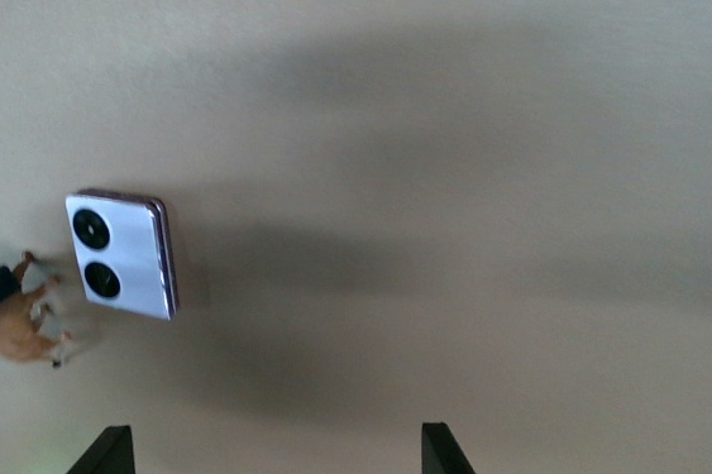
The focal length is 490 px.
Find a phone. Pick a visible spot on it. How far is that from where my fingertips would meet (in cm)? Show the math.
Where the fingertips would meet: at (278, 432), depth ≈ 16.4 cm
Phone: at (120, 230), depth ≈ 32.4 cm
Forward = object depth - fingertip depth = 32.4 - 16.4 = 16.0 cm
Right of the fingertips ≈ -11.5 cm
Down from the fingertips ≈ -7.6 cm
Straight-line distance = √(forward² + right² + down²) = √(16.0² + (-11.5)² + (-7.6)²) = 21.1 cm
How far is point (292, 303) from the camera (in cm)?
32.0
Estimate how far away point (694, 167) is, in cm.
20.9
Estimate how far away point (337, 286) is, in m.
0.302
